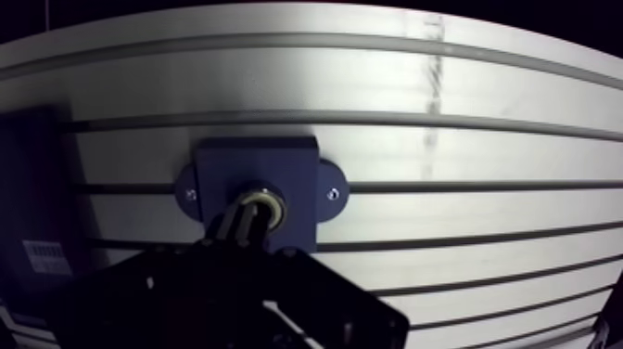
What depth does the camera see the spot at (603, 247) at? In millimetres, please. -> 297 millimetres
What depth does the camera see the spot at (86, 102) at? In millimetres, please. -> 211 millimetres
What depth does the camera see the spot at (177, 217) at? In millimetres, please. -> 252 millimetres
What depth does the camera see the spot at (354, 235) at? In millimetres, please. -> 265 millimetres
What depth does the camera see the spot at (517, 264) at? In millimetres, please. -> 291 millimetres
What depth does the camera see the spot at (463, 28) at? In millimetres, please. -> 205 millimetres
